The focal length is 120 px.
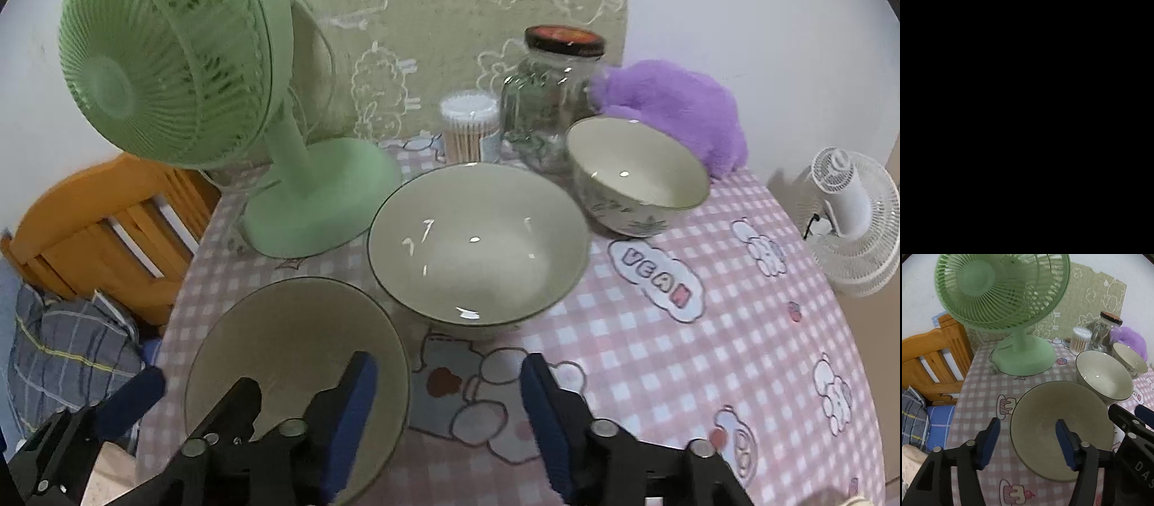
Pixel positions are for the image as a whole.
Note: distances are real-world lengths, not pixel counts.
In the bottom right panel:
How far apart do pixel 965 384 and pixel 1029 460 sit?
22.6 centimetres

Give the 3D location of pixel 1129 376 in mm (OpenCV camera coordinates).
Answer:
(203, -12, 175)

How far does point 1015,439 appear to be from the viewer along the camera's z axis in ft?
0.364

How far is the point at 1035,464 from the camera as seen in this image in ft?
0.315

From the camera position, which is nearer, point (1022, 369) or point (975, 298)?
point (975, 298)

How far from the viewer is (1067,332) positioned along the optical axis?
378 millimetres

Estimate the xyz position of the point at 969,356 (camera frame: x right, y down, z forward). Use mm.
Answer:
(-212, -90, 394)

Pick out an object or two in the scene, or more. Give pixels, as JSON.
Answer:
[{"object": "plate", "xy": [1054, 418]}]

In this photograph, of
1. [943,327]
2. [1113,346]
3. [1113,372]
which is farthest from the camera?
[943,327]

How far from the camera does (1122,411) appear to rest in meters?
0.086

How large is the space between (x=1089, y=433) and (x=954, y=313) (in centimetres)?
27.6

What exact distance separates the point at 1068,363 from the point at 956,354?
37.9 centimetres

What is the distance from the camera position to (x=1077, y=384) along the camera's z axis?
0.158 m

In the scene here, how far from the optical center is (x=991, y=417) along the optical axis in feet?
0.662

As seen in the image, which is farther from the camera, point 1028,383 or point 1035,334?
point 1035,334

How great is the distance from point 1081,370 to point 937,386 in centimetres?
66.2

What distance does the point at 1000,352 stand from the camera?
30.3 cm

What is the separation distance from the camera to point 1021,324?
0.584 feet
